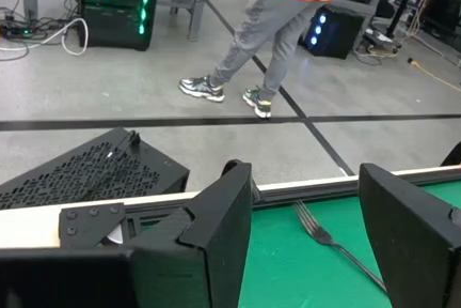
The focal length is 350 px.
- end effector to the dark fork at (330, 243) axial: 27.1 cm
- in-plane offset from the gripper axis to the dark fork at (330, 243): Right: 6.1 cm / down: 25.0 cm
